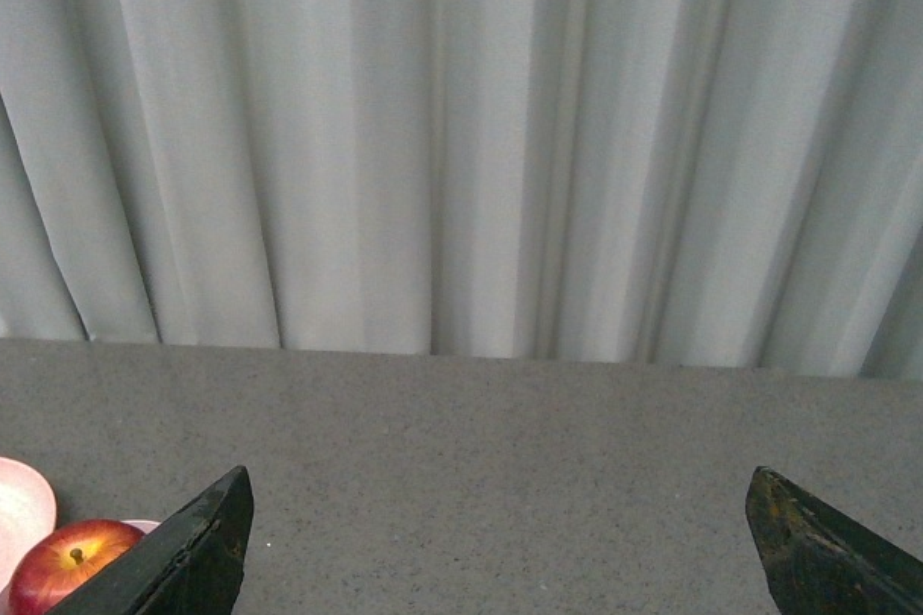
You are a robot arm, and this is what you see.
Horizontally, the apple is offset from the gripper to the left.
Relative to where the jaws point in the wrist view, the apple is 7.5 inches down.
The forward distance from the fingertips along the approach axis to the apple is 5.9 inches.
